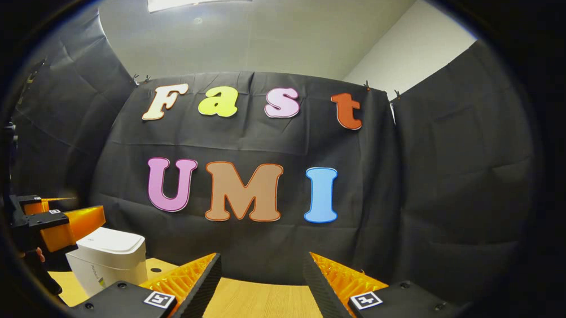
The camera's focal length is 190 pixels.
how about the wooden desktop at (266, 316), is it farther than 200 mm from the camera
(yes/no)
Yes.
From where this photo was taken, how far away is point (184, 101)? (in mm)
Its depth is about 1005 mm.
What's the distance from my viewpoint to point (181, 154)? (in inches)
Looks like 34.0 in.
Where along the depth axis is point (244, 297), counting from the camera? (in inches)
That's 20.2 in.
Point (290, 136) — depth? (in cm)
Its depth is about 94.8 cm.
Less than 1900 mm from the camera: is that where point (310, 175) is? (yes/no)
Yes.
